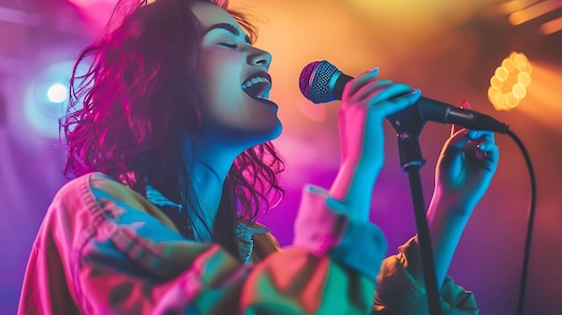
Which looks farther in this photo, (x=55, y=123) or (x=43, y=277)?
(x=55, y=123)

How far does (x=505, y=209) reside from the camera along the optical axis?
3.31 m

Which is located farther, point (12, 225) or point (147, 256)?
point (12, 225)

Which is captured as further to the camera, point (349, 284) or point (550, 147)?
point (550, 147)

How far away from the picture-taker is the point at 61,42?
116 inches

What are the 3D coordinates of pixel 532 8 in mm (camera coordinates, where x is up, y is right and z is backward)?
(983, 1665, -3488)

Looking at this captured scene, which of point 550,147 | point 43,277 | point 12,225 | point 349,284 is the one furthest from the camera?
point 550,147

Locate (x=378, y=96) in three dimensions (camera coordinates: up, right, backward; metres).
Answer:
(0.11, 0.18, -0.98)

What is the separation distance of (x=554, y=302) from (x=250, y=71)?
283 cm

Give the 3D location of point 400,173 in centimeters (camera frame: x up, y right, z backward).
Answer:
(-10, 72, -320)

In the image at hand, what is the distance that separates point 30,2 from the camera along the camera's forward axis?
2.94m

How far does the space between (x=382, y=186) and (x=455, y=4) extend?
4.21 feet

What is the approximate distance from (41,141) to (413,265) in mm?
2331

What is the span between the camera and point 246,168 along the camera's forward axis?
187cm

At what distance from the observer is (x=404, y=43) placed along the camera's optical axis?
11.1 ft

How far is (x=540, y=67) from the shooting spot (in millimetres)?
3582

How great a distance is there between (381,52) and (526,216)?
1.37 m

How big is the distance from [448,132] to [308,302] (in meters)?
2.69

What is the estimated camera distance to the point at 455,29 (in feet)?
11.4

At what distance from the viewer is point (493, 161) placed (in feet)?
4.19

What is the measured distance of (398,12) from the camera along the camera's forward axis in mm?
3380

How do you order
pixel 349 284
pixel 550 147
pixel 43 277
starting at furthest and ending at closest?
pixel 550 147
pixel 43 277
pixel 349 284

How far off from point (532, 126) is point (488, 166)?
2515 mm
